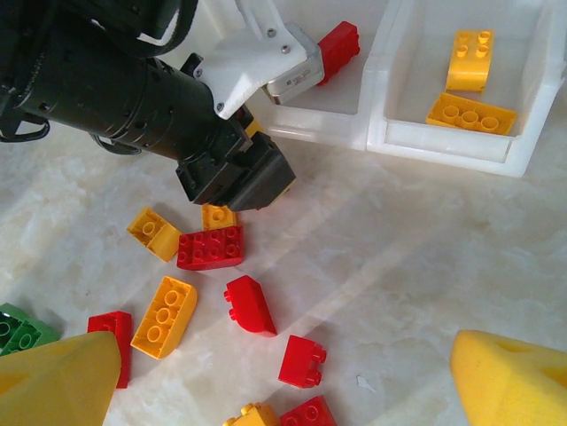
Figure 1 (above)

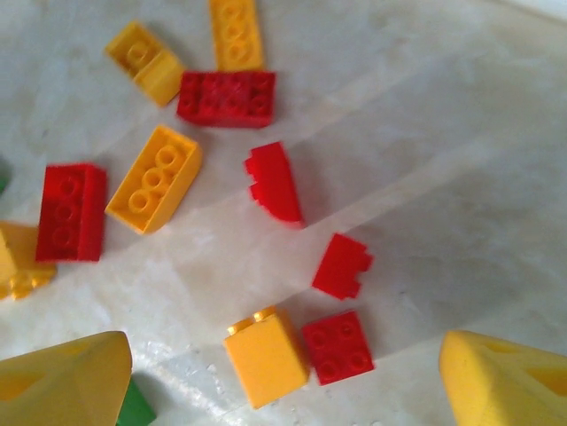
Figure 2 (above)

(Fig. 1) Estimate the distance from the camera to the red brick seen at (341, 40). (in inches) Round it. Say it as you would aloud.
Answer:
fourteen inches
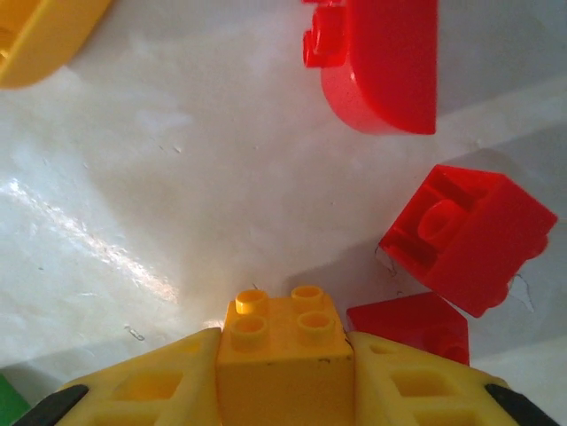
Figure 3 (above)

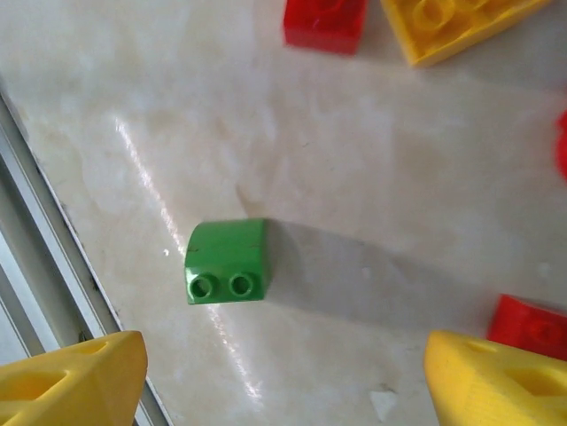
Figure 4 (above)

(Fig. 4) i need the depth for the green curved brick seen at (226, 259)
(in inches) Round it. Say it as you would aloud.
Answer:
five inches
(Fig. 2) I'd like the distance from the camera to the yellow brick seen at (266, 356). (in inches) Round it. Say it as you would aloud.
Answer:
seven inches
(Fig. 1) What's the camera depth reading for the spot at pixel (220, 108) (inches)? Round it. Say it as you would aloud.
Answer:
nine inches
